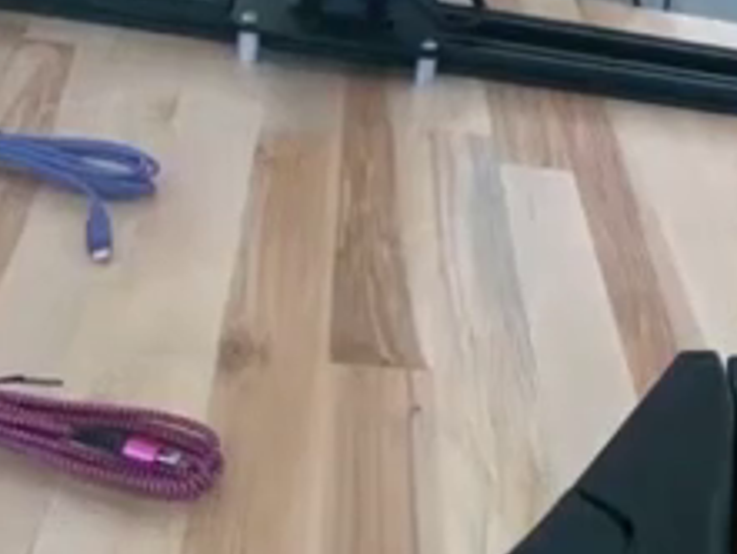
How much further from the camera does the spot at pixel column 715, row 155 appear to be than the spot at pixel column 458, row 508? No need to be exact.
Answer:
24 cm
If you stretched a string from the spot at pixel column 458, row 508 straight to the spot at pixel column 715, row 155, how long would it be? No need to be exact.
Answer:
33 cm
Where along the depth axis is the spot at pixel column 371, row 368, counting from the camera? No need to be exact.
Answer:
44 cm
What's the camera depth reading for the spot at pixel column 275, row 385? No need to be exact.
Answer:
43 cm
how far away is the spot at pixel column 75, row 415 from the camera in this shot
No need to be exact.
Answer:
39 cm
I want to know how far the spot at pixel column 371, row 368 is from the spot at pixel column 628, row 438. No need to be exact.
Answer:
36 cm
